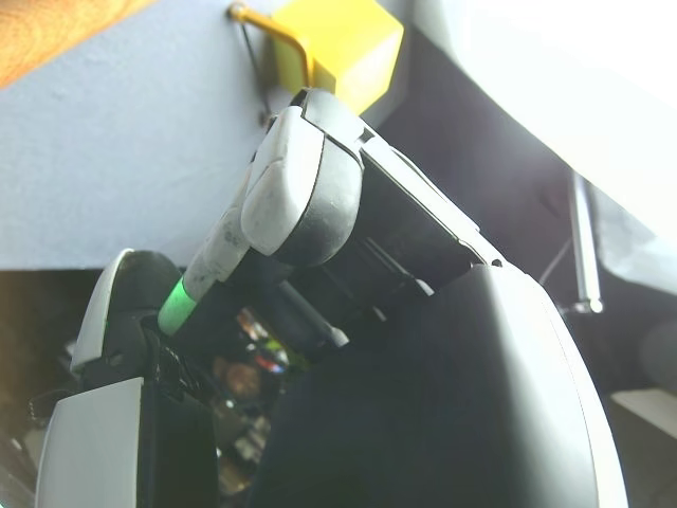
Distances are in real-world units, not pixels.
Operator: Based on this photo, what's the distance between the spot at [103, 192] and the spot at [99, 220]? Say it as you would aloud.
Robot: forty-five millimetres
Operator: What distance is the spot at [77, 164] from the camera at? Say it as you would aloud.
Robot: three hundred twenty-eight millimetres
Operator: Is the spot at [135, 200] in excess of 290 millimetres from the lens? Answer yes or no.
Robot: yes
Operator: is the camera less than 700 millimetres away from the spot at [171, 74]
Answer yes or no.
Robot: yes
Operator: Out of the spot at [103, 192] and the spot at [172, 44], which one is the farther away?
Robot: the spot at [103, 192]
Operator: Guess how far the spot at [144, 215] is from the lens. Say it as you would aloud.
Robot: four hundred fifty millimetres
Operator: So how far away from us is the spot at [99, 220] in this picture? Say it as you would aloud.
Robot: four hundred four millimetres
Operator: Straight-line distance, the spot at [144, 215] to the spot at [171, 74]? Say it as you would aloud.
Robot: one hundred ninety-two millimetres
